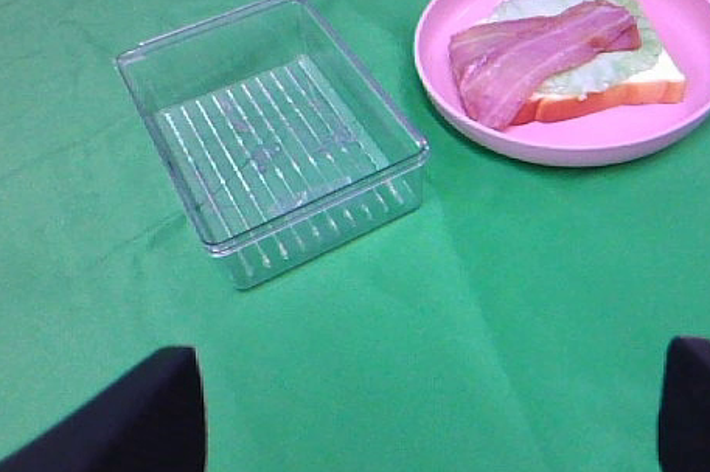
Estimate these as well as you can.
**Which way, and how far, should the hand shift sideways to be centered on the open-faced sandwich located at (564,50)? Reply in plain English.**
The sideways correction needed to align the end effector with the open-faced sandwich located at (564,50) is 0.095 m to the right.

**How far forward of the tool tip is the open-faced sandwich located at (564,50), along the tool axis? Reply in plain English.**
The along-axis distance from the fingertips to the open-faced sandwich located at (564,50) works out to 0.401 m.

